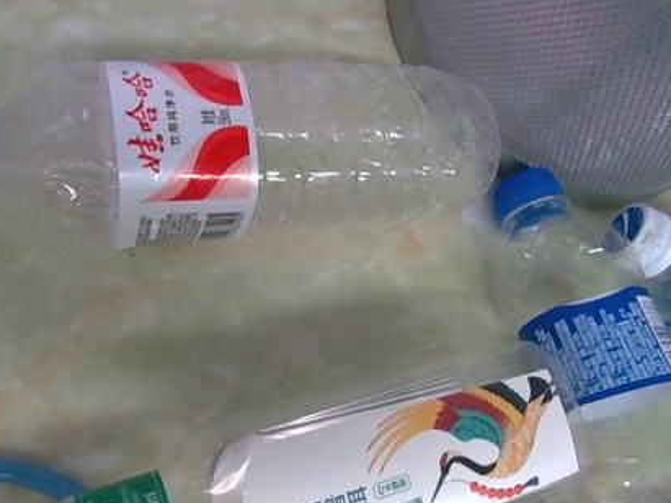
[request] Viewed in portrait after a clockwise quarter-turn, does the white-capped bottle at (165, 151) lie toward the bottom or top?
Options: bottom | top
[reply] top
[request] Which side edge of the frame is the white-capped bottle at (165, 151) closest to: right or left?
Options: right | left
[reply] left
